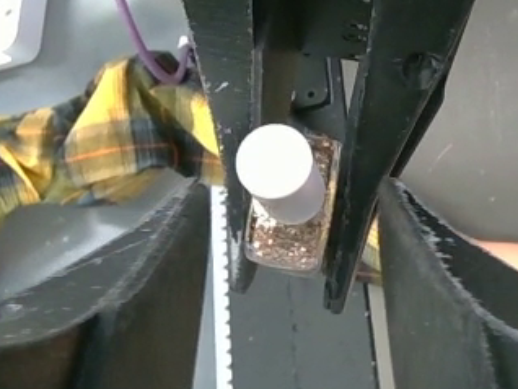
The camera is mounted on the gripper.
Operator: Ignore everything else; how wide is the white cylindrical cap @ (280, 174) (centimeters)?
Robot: 1.4
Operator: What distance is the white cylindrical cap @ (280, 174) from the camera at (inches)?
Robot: 5.1
